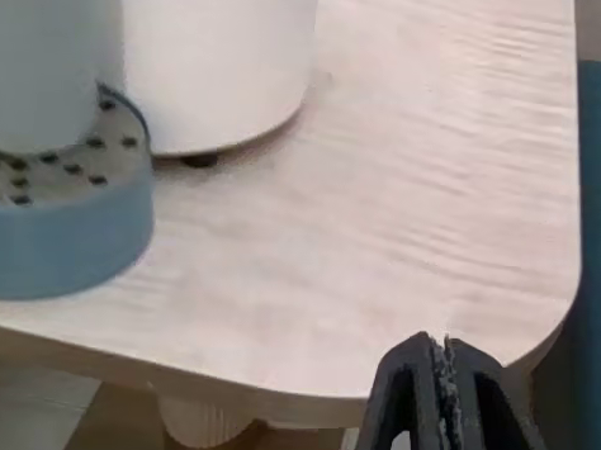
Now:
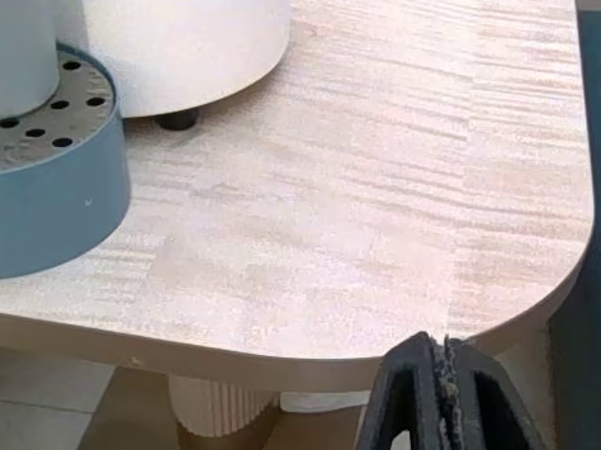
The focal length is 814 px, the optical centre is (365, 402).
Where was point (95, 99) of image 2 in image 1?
[129, 140]
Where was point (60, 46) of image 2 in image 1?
[100, 87]
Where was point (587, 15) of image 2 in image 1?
[586, 72]
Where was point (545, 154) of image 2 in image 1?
[539, 214]
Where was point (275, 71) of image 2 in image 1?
[294, 117]
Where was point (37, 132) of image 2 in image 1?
[74, 168]
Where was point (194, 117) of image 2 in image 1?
[216, 156]
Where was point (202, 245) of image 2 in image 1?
[216, 280]
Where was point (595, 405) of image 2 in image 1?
[571, 443]
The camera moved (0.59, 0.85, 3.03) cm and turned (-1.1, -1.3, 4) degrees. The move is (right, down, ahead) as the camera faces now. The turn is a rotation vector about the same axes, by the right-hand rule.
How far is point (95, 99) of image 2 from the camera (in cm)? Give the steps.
Same point in image 1: (129, 140)
Lens distortion: small
Without the rotation = (129, 140) rotated by (1.1, 1.3, -4) degrees = (129, 141)
Parallax in y = 141 - 99 = 42 px
Pixels from centre = 141 - 402 = -261 px
Depth = (focal length * move down - pixels from centre * move ahead) / parallax = (814 * 0.85 - (-261) * 3.03) / 42 = (691.9 - (-790.83)) / 42 = 1482.73 / 42 = 35.3 cm
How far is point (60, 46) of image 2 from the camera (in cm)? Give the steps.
Same point in image 1: (100, 87)
Lens distortion: small
Without the rotation = (100, 87) rotated by (1.1, 1.3, -4) degrees = (97, 90)
Parallax in y = 90 - 46 = 44 px
Pixels from centre = 90 - 402 = -312 px
Depth = (focal length * move down - pixels from centre * move ahead) / parallax = (814 * 0.85 - (-312) * 3.03) / 44 = (691.9 - (-945.36)) / 44 = 1637.26 / 44 = 37.2 cm
